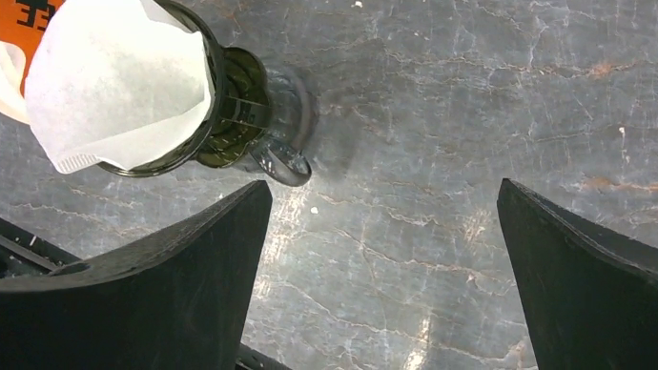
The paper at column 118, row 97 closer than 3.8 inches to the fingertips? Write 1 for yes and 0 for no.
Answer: 0
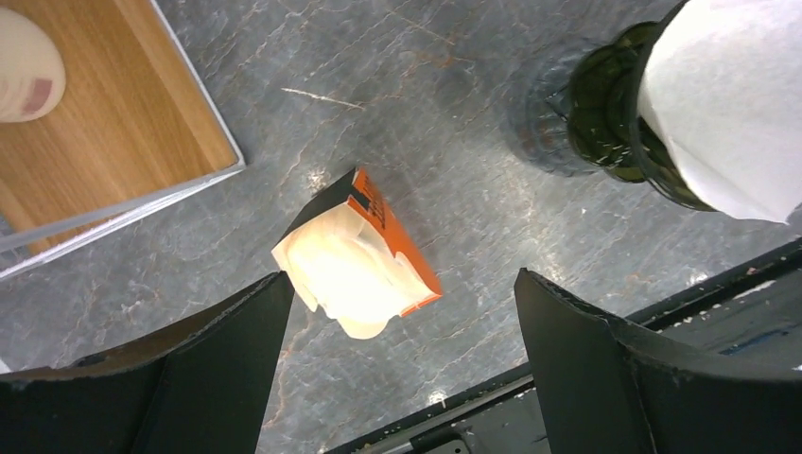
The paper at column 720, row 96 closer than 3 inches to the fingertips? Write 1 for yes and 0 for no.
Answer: 0
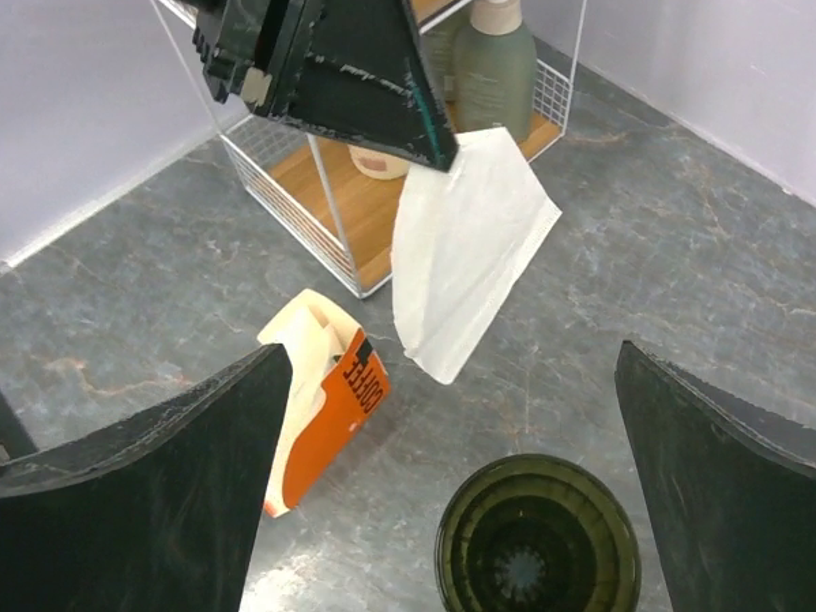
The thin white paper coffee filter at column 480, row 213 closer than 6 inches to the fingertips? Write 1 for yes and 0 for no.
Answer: 1
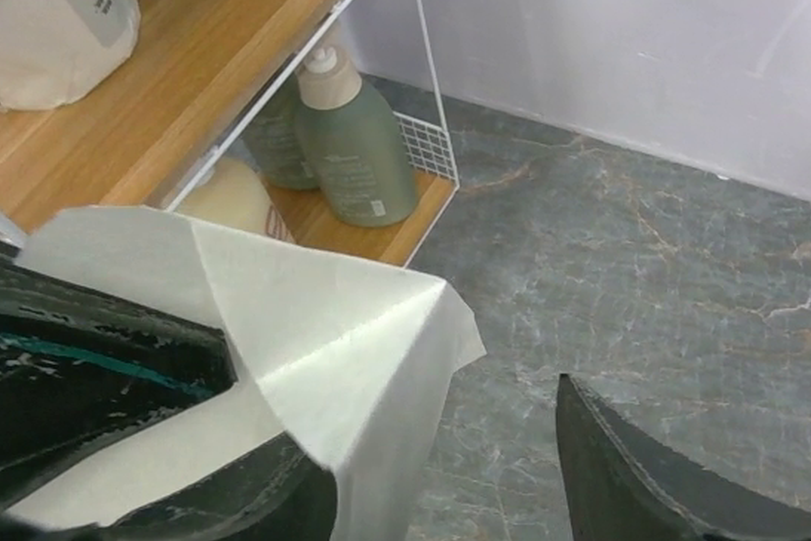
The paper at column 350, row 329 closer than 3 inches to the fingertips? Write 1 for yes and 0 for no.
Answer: 1
